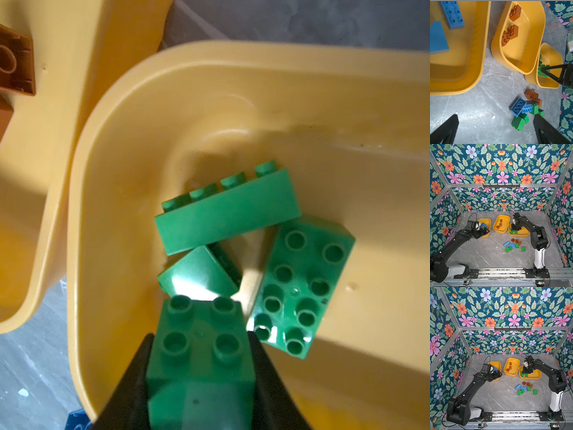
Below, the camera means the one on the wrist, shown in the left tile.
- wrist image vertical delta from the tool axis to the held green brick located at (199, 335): up: 1.5 cm
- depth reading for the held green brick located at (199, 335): 8.1 cm
